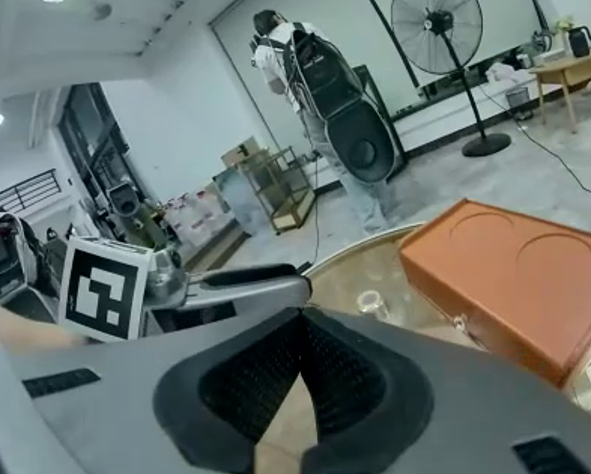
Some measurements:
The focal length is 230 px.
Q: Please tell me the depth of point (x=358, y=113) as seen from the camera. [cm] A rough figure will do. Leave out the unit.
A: 106
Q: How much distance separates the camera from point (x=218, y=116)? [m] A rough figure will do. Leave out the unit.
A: 2.58
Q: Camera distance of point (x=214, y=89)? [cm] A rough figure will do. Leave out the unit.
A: 239
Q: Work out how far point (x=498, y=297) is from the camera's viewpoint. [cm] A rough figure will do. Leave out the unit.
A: 17
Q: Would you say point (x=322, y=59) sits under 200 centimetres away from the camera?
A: yes
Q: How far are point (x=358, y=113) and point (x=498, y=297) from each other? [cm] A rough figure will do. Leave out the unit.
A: 115
